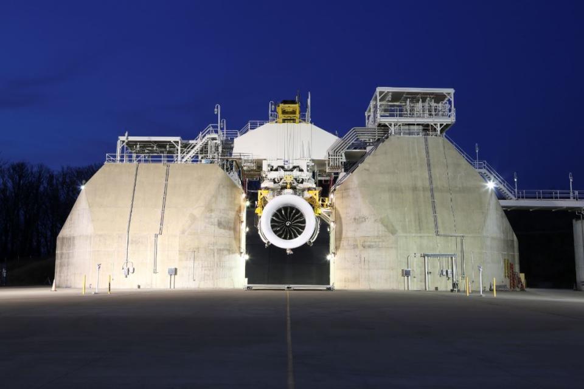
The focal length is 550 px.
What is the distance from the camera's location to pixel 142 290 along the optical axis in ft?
116

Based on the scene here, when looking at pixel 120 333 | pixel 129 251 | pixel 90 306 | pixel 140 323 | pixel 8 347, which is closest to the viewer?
pixel 8 347

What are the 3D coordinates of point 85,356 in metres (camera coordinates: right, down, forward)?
(-3.65, 2.86, 9.73)

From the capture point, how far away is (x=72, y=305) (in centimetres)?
2150

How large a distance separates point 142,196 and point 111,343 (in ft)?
100

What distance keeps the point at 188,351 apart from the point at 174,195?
103 ft

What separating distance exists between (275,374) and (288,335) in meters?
4.62

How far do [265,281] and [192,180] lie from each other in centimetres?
988

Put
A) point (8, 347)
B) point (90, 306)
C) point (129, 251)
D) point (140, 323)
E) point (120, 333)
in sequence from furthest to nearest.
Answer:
1. point (129, 251)
2. point (90, 306)
3. point (140, 323)
4. point (120, 333)
5. point (8, 347)

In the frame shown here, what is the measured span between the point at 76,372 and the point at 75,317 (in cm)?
895

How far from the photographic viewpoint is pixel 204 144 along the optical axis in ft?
155

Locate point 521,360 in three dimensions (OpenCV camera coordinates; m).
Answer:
(3.96, 2.86, 9.50)

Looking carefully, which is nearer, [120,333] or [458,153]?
[120,333]

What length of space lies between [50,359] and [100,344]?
73.7 inches

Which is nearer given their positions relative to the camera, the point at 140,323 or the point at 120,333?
the point at 120,333

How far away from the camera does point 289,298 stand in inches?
1047

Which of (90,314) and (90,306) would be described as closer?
(90,314)

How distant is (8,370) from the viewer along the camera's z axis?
27.5ft

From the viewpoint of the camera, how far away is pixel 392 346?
11.1m

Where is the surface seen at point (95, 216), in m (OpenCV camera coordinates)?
(-14.35, 1.62, 40.16)

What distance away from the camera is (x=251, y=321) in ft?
52.3

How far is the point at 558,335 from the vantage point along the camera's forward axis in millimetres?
12906

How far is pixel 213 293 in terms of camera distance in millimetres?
31609
